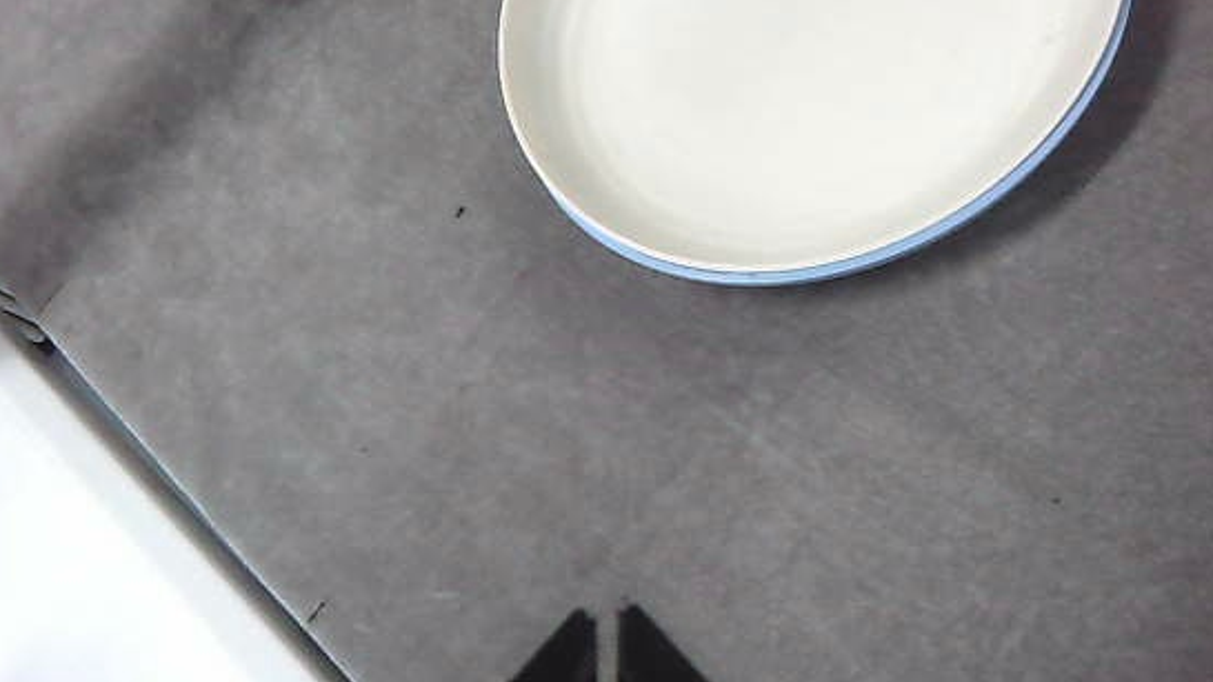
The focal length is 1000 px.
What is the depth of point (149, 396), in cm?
41.5
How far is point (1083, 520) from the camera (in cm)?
27.0
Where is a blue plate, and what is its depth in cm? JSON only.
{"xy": [851, 265], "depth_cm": 29.4}
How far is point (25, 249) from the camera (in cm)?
47.9
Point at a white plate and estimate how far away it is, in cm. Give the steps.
Location: (818, 58)
Edge pixels: (500, 78), (1105, 78)
Apparent span = 1105 - 500 = 605 px
Real span ≈ 19.6 cm
Distance = focal length × real span / apparent span = 1000 × 19.6 / 605 = 32.4 cm
